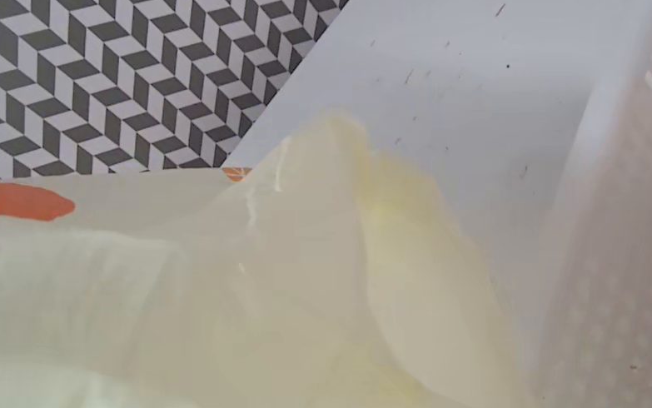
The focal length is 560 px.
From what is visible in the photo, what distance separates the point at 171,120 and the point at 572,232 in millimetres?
586

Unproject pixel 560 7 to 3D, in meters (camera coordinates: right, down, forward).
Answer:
(0.185, -0.142, 0.445)

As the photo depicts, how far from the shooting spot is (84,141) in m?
0.670

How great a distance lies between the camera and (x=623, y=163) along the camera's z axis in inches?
8.92

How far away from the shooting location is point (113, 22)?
64.4 centimetres

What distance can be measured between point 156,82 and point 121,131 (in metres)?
0.070

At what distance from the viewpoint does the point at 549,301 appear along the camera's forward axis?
200 mm

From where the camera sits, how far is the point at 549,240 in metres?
0.215

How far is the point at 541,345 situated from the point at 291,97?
48.4cm

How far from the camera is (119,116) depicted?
2.232 feet

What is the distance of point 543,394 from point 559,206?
71 millimetres

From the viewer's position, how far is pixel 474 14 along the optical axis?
0.513 meters

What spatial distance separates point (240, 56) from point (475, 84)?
366 millimetres

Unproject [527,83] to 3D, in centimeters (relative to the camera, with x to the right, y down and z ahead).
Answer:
(15.1, -8.2, 41.9)

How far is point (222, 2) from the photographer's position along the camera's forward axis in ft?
2.285

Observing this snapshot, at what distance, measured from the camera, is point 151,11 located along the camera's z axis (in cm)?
66.0

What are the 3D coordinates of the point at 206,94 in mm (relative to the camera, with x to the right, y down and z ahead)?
(-149, -127, 722)
